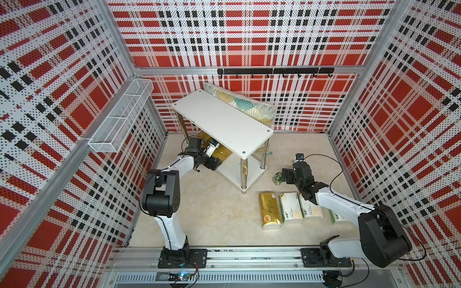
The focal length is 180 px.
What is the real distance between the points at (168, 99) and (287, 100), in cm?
73.5
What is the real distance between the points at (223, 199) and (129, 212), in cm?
47.2
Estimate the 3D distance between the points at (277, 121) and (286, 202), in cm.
60.2
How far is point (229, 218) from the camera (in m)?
0.867
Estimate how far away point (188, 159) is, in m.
0.692
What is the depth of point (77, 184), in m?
0.609
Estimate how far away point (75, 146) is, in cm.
59.8
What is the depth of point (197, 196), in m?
0.954
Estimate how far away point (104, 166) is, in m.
0.729
